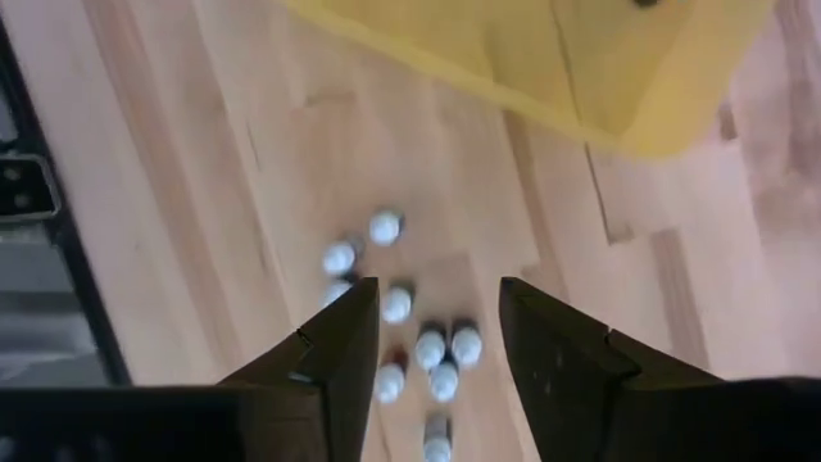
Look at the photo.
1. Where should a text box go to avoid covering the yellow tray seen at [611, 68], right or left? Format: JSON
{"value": "left"}
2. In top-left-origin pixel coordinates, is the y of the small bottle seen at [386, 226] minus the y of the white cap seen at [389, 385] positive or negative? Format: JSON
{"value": "negative"}
